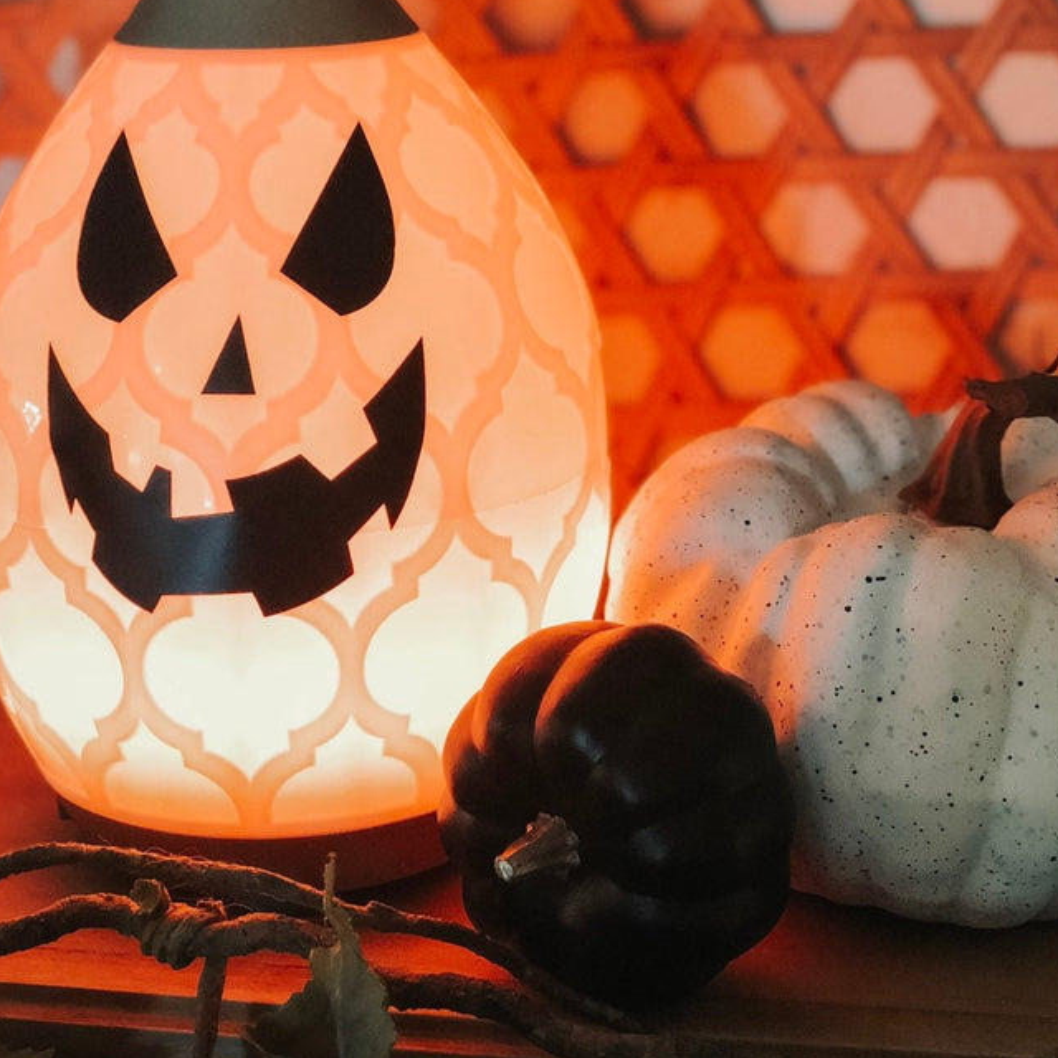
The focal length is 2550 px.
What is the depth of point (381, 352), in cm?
53.2
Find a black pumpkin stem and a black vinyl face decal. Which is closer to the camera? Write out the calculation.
Black pumpkin stem: pixel (986, 427), depth ≈ 59.5 cm
Black vinyl face decal: pixel (280, 498), depth ≈ 52.6 cm
Depths: 52.6 < 59.5
Closer: black vinyl face decal
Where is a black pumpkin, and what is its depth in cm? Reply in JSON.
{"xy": [620, 810], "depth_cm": 51.2}
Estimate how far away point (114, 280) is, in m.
0.532
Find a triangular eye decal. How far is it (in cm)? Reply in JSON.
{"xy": [346, 233], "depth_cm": 53.3}
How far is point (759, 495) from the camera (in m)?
0.594
